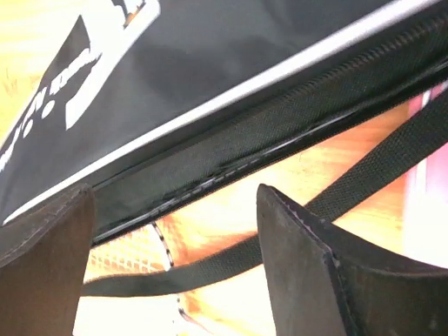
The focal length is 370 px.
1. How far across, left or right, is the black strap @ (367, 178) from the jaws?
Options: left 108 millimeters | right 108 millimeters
right 108 millimeters
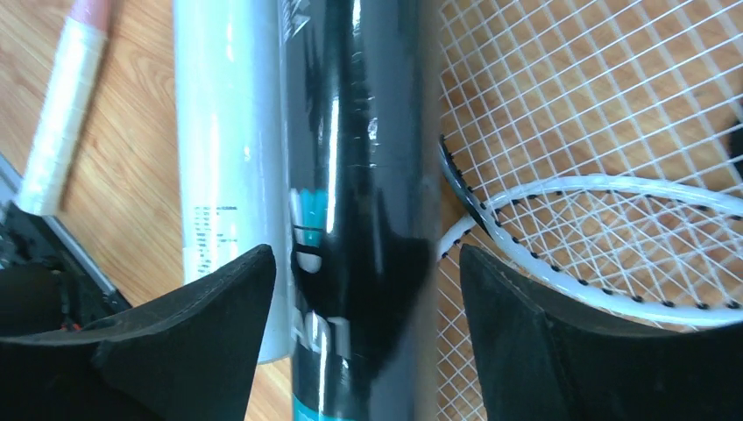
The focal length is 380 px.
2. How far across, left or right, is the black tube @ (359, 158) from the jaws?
right 3 millimeters
